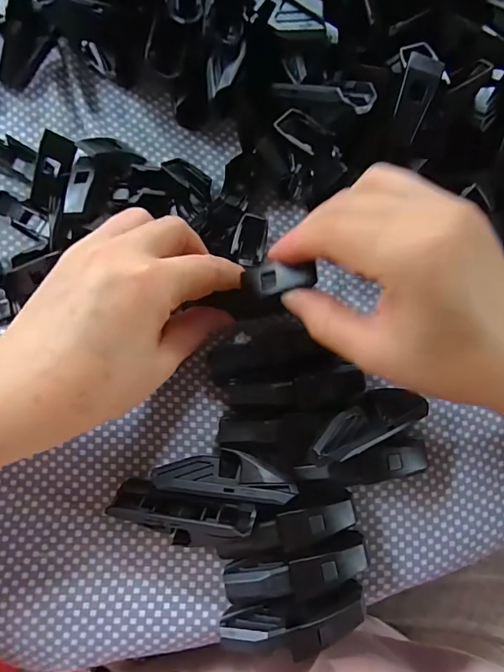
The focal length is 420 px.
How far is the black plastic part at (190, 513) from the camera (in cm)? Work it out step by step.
Edges: (112, 500), (250, 533)
Physical size ~ 6.8 cm
Size in pixels = sqrt((250 - 112)**2 + (533 - 500)**2) = 142 px
Depth = focal length * physical size / size in pixels = 420 * 6.8 / 142 = 20.1 cm
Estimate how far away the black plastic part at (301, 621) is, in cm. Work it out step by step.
Edges: (220, 642), (365, 611)
Physical size ~ 7.3 cm
Size in pixels = sqrt((365 - 220)**2 + (642 - 611)**2) = 148 px
Depth = focal length * physical size / size in pixels = 420 * 7.3 / 148 = 20.7 cm
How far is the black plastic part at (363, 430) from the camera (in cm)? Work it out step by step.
Edges: (312, 455), (416, 395)
Physical size ~ 6.0 cm
Size in pixels = sqrt((416 - 312)**2 + (455 - 395)**2) = 120 px
Depth = focal length * physical size / size in pixels = 420 * 6.0 / 120 = 21.0 cm
